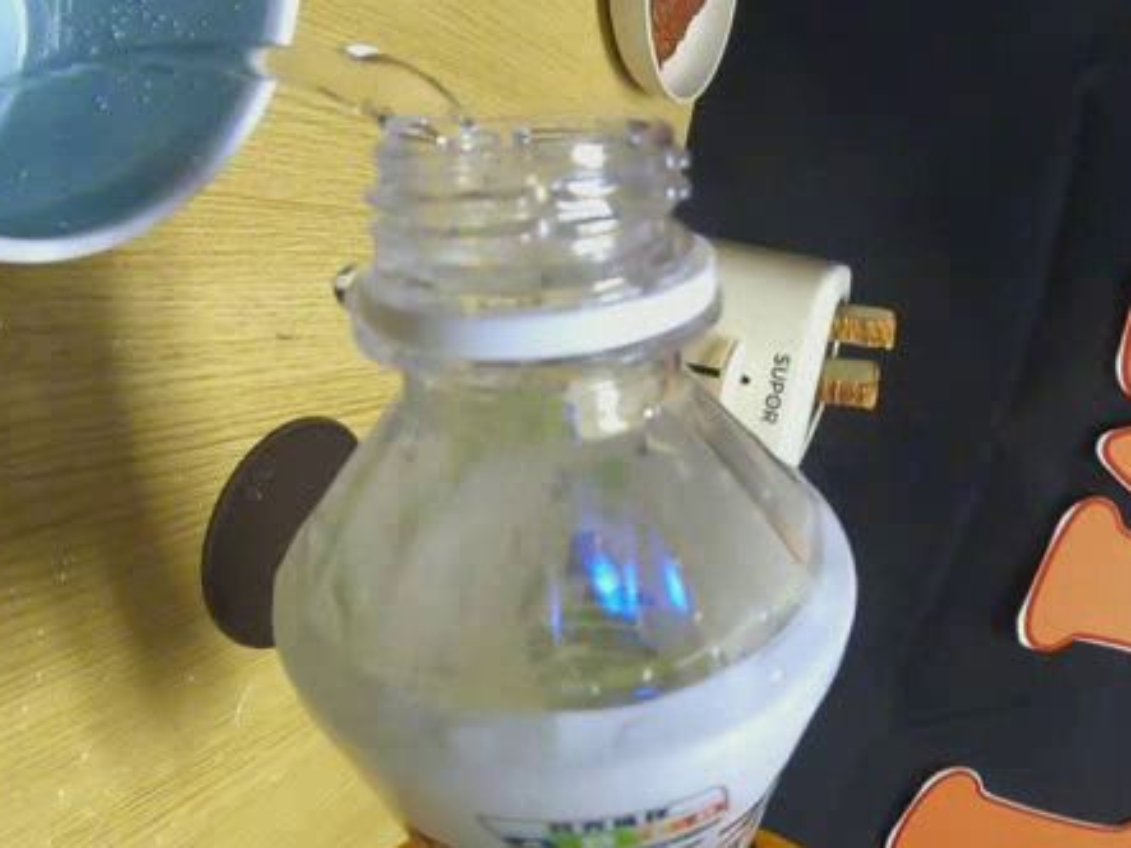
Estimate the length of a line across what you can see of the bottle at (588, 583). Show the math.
Physical size: about 5.6 cm
Edge pixels: (310, 517), (844, 644)
Size in the image = sqrt((844 - 310)^2 + (644 - 517)^2) = 549 px
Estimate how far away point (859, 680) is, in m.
0.67
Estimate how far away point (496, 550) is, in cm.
7.4
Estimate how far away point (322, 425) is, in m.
0.33
